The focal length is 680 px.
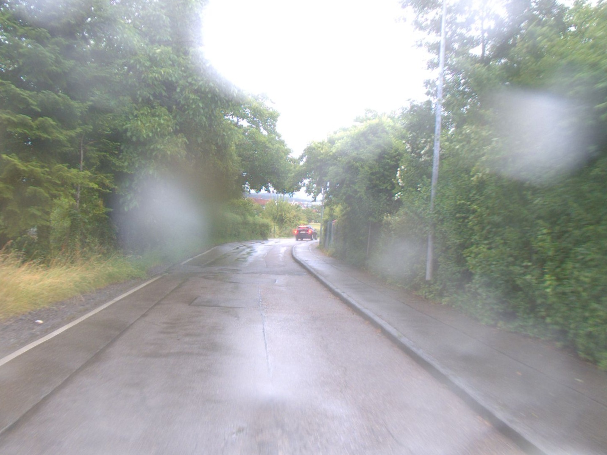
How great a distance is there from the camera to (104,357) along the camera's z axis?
25.2 feet

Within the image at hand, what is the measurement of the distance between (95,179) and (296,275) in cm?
775

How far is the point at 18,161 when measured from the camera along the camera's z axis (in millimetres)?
15488

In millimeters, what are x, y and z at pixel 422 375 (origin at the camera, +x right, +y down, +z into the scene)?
(1252, 1490, 7288)

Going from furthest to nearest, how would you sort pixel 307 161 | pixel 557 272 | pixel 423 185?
pixel 307 161 > pixel 423 185 > pixel 557 272

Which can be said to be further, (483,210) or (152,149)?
(152,149)

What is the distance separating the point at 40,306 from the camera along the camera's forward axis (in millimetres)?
11594

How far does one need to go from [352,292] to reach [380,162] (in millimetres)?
9211

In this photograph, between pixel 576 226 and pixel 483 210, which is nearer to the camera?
pixel 576 226

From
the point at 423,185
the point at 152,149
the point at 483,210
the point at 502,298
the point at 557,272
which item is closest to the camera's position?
the point at 557,272

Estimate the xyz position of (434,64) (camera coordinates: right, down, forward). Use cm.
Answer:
(306, -363, 1614)

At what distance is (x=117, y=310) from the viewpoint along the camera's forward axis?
1200 centimetres

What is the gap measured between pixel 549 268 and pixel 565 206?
112cm

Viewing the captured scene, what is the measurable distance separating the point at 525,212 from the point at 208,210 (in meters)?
31.0

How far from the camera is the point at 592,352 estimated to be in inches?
299

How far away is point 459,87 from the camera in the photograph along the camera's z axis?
46.7ft

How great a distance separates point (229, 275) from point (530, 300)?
43.3 feet

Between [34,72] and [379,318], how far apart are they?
996 centimetres

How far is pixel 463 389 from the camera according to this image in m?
6.26

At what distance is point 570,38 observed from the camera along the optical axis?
758cm

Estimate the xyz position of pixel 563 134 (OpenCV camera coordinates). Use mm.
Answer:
(2858, -974, 7652)

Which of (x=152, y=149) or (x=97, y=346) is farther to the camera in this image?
(x=152, y=149)

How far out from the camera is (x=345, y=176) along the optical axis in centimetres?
2336
